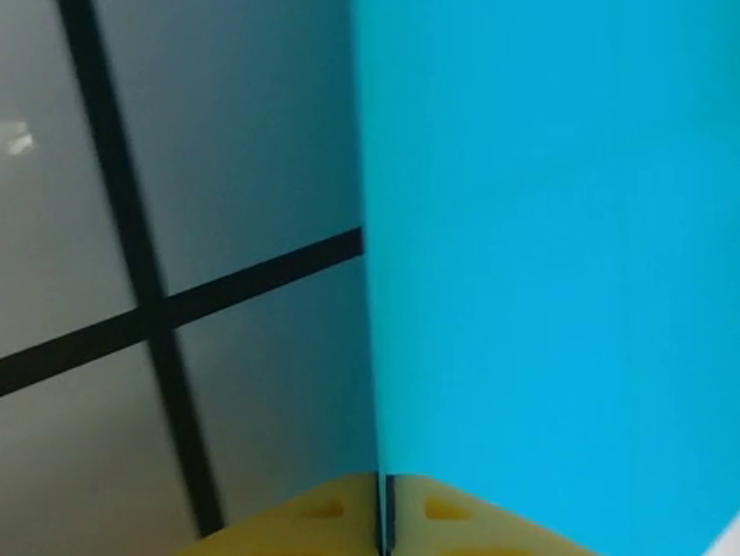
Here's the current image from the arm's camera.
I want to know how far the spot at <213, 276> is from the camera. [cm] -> 8.5
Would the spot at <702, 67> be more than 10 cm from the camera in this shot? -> Yep.
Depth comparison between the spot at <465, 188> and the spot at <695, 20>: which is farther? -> spot at <695, 20>
